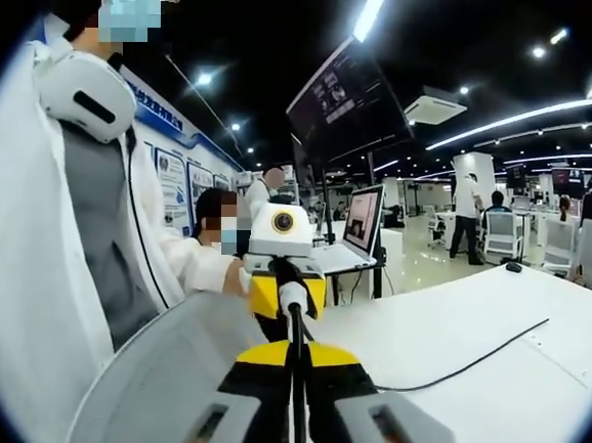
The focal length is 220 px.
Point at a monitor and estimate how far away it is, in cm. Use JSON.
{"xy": [362, 224], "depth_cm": 75.4}
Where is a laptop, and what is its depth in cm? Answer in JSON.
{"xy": [350, 255], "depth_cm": 76.6}
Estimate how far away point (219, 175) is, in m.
3.711
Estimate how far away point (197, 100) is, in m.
2.191
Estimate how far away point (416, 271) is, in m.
2.926
